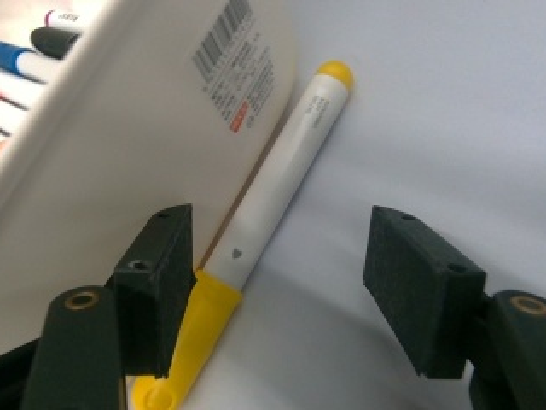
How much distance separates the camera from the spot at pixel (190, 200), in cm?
10.5 cm
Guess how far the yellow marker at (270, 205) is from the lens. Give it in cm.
12.7 cm
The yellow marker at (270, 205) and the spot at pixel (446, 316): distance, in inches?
2.7 in
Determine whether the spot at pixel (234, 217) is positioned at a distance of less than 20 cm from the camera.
yep
